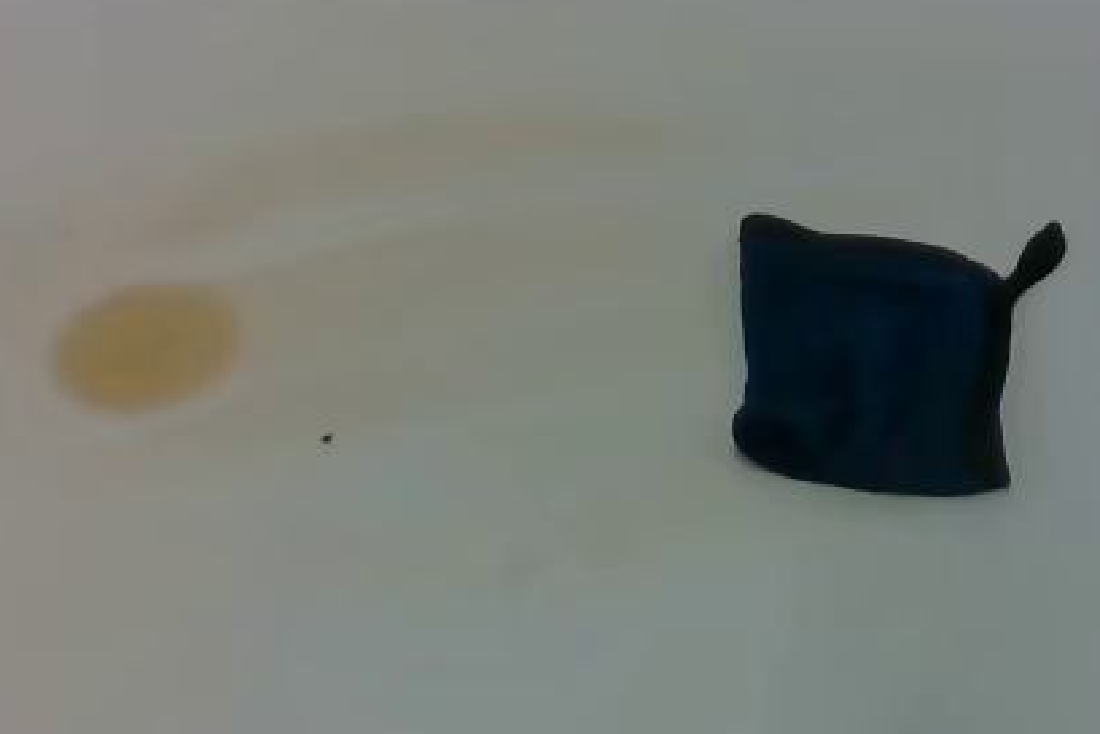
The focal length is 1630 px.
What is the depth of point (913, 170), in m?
0.66
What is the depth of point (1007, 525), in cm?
57.0
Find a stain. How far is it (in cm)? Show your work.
Pixel: (146, 345)
Edge pixels: (57, 348), (238, 348)
Size in pixels = 238 - 57 = 181 px
Physical size ≈ 6.7 cm
Distance from the camera = focal length · physical size / size in pixels = 1630 · 6.7 / 181 = 60.3 cm
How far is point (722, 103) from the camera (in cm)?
68.6
